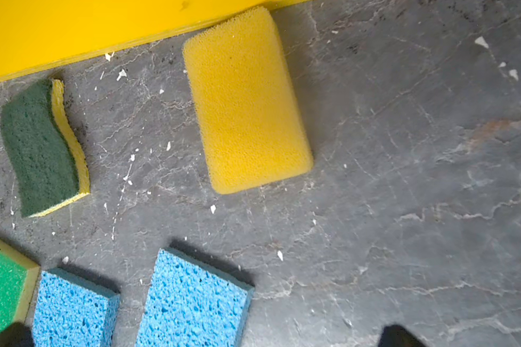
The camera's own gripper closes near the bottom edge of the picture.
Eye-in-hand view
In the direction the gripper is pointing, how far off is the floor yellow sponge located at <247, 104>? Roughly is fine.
17cm
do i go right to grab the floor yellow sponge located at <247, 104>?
Yes
